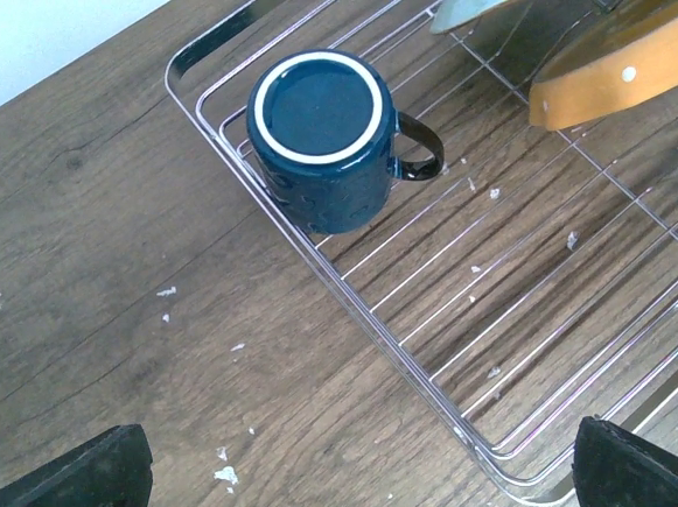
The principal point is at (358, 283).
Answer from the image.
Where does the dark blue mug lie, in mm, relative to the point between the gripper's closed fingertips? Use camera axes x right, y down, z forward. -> (-19, -124, 153)
